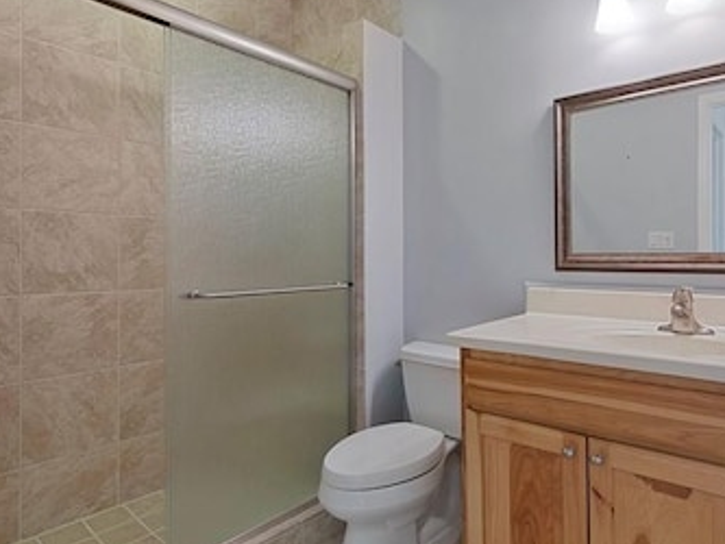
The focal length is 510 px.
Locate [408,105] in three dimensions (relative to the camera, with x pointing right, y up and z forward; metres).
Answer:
(0.22, 0.72, 2.16)

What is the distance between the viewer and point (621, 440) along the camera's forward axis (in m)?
1.03

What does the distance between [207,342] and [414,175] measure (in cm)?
106

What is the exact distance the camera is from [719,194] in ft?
4.33

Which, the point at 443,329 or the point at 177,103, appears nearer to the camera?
the point at 177,103

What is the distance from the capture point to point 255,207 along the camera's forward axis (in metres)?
1.78

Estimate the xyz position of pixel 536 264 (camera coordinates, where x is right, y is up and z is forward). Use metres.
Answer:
(0.64, 0.03, 1.75)

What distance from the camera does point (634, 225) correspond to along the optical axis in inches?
59.2

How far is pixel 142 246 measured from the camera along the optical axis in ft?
7.60

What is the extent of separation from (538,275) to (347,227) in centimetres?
80

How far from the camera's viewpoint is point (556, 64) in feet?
5.44

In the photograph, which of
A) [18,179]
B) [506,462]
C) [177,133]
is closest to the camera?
[506,462]

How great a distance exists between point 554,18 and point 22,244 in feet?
6.81

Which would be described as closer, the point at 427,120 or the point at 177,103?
the point at 177,103

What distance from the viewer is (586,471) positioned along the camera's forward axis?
3.58 feet

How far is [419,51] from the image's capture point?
82.1 inches

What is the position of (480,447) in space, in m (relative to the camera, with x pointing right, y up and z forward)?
(0.32, -0.46, 1.31)

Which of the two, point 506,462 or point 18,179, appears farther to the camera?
point 18,179

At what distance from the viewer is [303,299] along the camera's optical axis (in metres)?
1.95

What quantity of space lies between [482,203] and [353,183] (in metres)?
0.54

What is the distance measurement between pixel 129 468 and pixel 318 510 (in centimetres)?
89

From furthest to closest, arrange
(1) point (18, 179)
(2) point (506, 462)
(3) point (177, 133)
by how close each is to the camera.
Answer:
(1) point (18, 179) > (3) point (177, 133) > (2) point (506, 462)

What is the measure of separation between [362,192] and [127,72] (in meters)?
1.11
